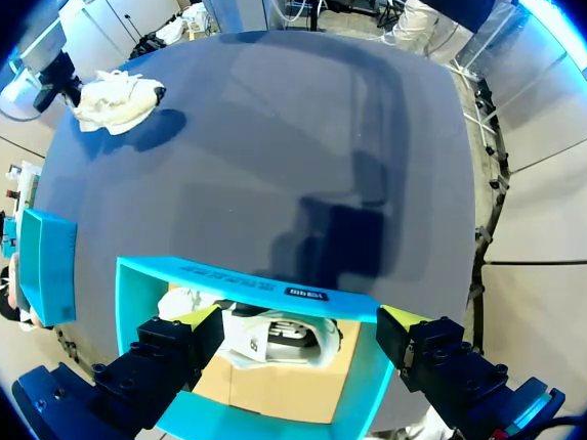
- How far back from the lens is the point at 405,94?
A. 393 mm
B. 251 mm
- A
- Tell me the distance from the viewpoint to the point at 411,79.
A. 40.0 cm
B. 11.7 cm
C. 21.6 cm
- A
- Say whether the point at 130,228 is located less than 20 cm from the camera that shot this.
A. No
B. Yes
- A
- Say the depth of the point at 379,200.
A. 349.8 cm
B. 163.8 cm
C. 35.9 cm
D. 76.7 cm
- C
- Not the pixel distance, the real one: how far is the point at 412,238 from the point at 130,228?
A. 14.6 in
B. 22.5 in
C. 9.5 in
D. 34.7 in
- B
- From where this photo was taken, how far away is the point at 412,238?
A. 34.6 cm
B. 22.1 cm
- A
